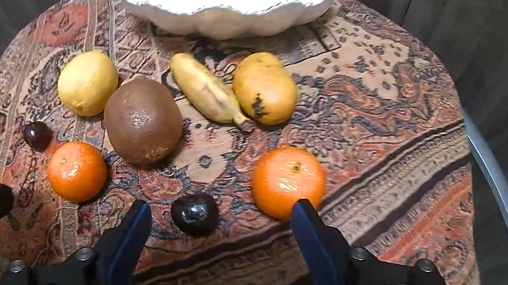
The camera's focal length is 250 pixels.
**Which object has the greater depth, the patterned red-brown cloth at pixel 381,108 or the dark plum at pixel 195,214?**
The patterned red-brown cloth.

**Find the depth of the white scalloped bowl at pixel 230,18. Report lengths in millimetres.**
199 mm.

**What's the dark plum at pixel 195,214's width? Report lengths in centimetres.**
2.8 cm.

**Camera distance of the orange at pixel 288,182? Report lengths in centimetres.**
13.9 cm.

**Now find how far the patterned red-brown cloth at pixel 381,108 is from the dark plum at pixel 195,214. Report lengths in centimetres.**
19.5 cm.

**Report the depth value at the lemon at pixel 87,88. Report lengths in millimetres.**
181 mm.

